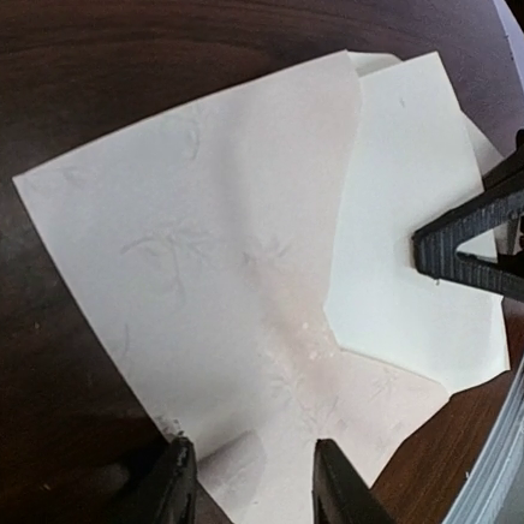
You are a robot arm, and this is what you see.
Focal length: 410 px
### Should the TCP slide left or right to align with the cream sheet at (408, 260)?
right

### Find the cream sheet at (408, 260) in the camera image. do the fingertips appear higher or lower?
lower

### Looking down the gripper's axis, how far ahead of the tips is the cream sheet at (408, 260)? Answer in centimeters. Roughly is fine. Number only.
6

